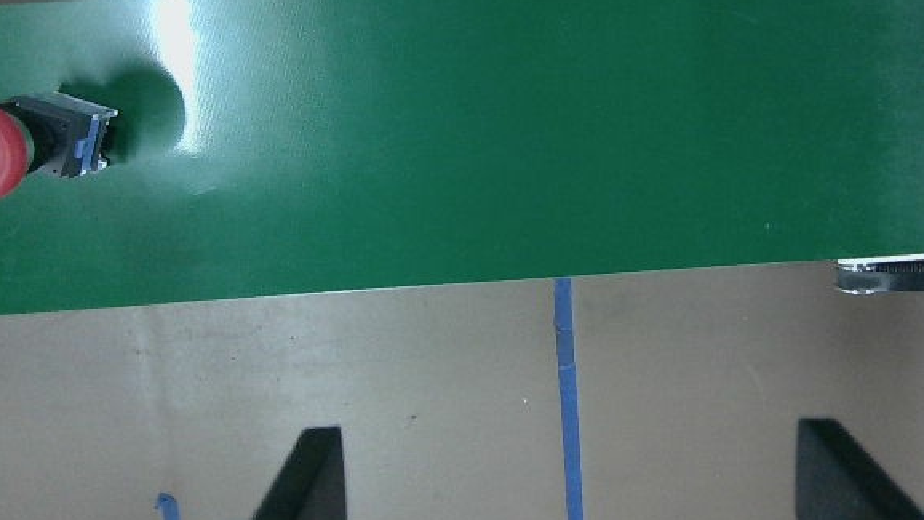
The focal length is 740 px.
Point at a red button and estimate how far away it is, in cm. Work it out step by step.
Position in the image: (11, 141)
Edges: (11, 117), (11, 191)
Apparent span = 191 - 117 = 74 px
Real span ≈ 3.0 cm
Distance = focal length × real span / apparent span = 740 × 3.0 / 74 = 30.0 cm
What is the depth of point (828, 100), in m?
0.350
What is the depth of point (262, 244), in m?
0.359
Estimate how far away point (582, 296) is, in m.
0.437
